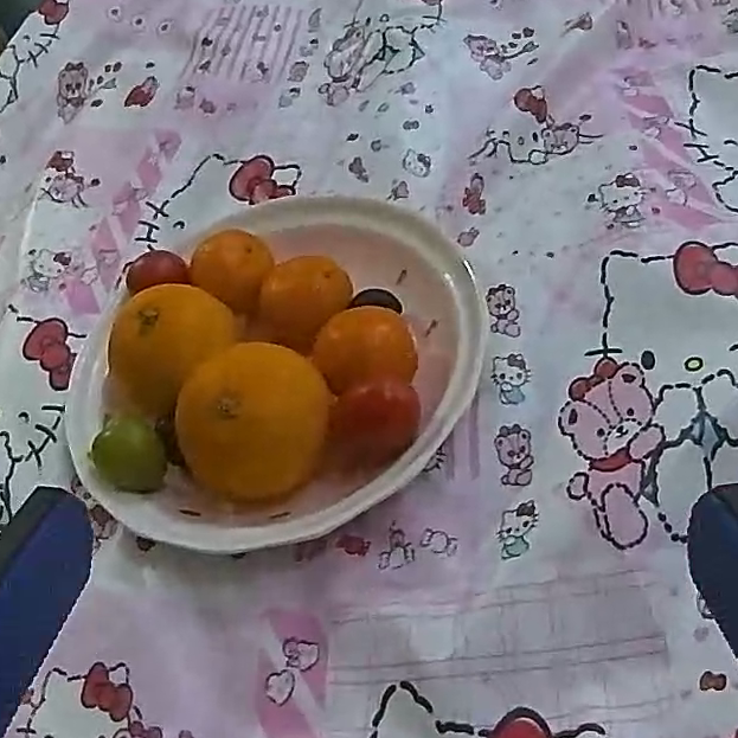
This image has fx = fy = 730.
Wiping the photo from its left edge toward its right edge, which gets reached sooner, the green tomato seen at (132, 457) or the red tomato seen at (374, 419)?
the green tomato
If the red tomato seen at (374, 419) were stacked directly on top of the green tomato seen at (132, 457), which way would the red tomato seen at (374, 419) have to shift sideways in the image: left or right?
left
